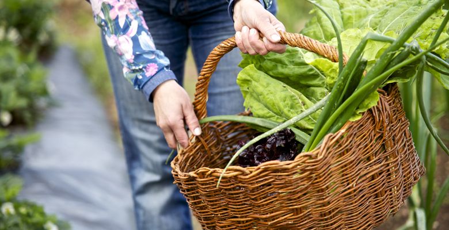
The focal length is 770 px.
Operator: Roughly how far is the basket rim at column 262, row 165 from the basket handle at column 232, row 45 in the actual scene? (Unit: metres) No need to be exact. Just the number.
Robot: 0.3
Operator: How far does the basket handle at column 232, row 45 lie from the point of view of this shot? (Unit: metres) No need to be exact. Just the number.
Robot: 1.5
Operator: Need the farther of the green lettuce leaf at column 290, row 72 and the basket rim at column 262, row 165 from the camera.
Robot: green lettuce leaf
